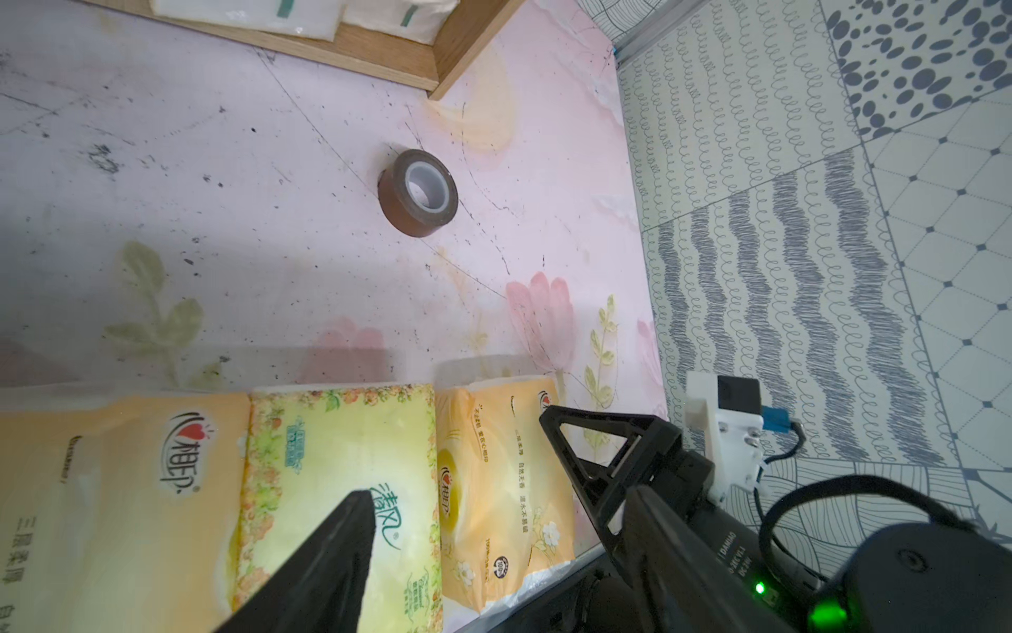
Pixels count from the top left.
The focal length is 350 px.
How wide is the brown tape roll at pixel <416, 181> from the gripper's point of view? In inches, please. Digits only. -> 2.4
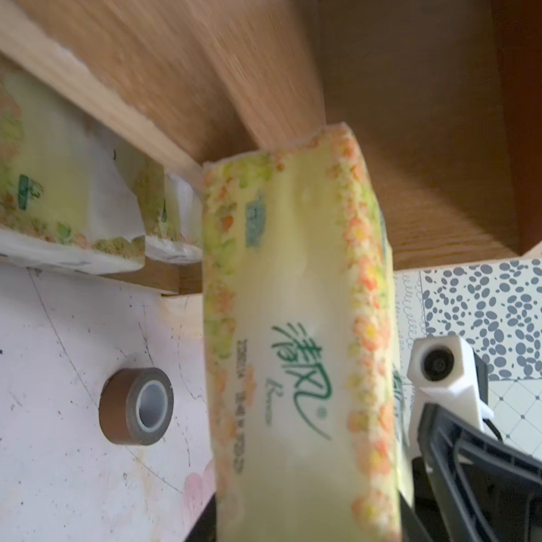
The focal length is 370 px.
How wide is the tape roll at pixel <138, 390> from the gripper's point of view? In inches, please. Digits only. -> 2.2
